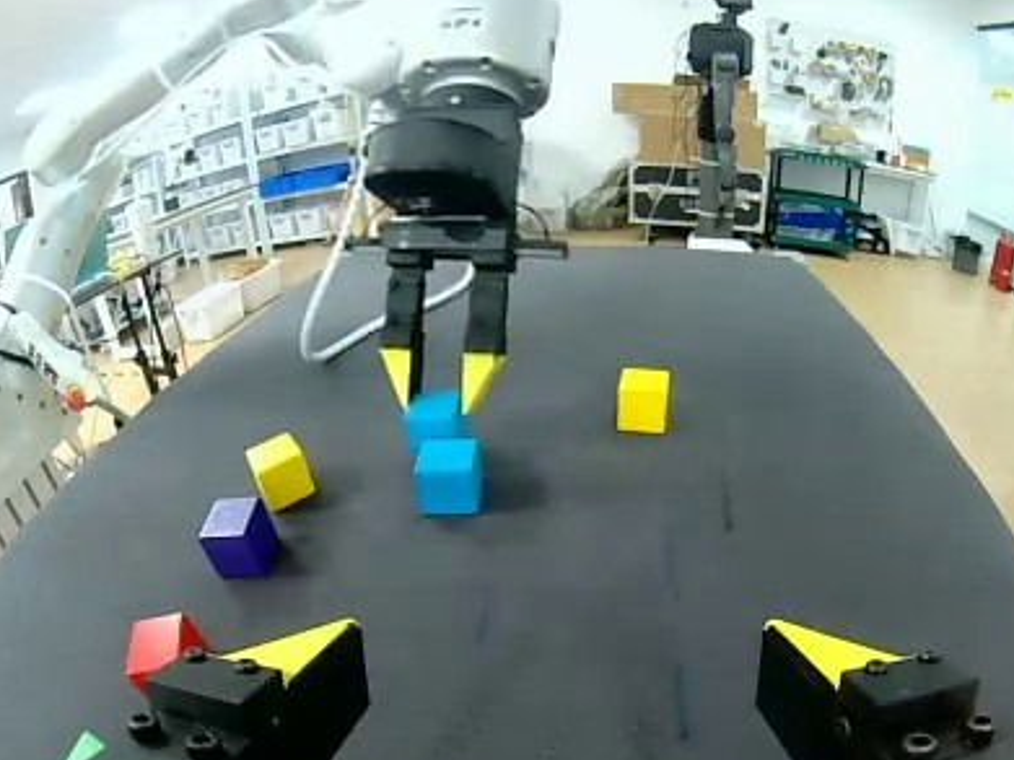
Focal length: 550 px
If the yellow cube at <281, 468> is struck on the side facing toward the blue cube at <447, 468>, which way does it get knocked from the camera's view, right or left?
left

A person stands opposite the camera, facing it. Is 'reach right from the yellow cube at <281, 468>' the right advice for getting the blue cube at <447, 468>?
no

